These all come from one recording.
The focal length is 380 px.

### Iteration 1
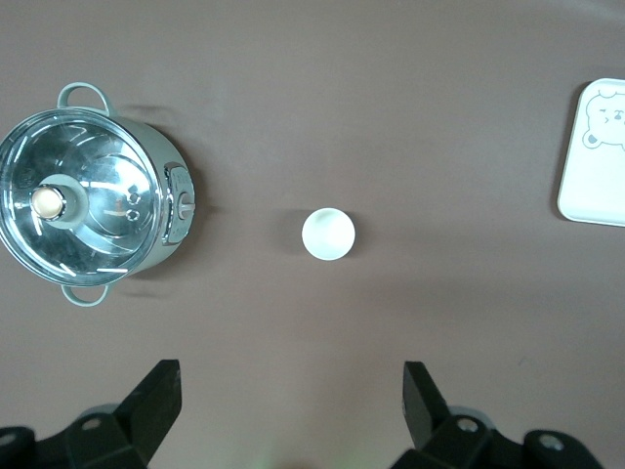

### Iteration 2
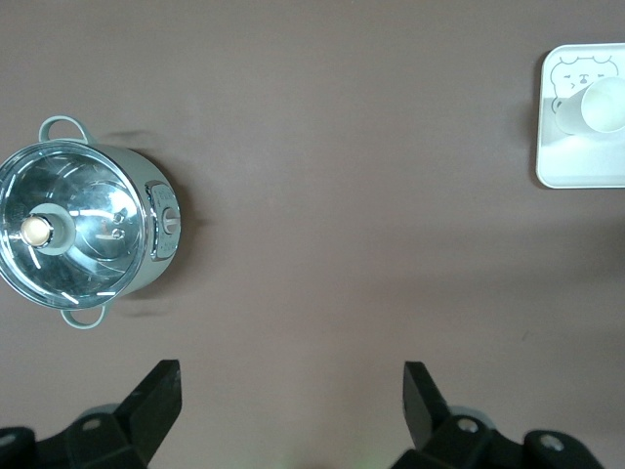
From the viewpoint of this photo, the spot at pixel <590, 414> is 0.667m away.
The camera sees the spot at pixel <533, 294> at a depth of 0.645m.
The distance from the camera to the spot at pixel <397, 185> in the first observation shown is 0.623m.
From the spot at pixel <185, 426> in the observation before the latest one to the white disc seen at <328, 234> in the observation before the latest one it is 0.460m.
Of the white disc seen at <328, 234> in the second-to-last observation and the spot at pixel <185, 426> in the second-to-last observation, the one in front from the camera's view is the white disc seen at <328, 234> in the second-to-last observation.
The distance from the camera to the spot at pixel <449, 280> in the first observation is 0.644m.
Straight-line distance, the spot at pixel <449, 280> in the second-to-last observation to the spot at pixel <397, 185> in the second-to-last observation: 0.186m.
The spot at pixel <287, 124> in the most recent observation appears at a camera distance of 0.629m.
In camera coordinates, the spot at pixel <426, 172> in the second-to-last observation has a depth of 0.618m.
